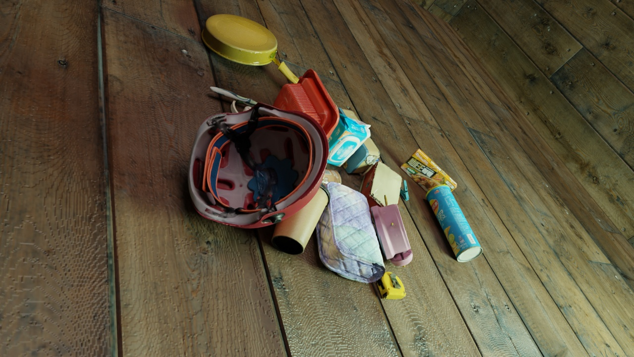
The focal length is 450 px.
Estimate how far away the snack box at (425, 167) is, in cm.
132.1
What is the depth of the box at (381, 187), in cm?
110.7
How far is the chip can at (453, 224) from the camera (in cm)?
122.3
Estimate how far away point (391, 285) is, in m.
0.91
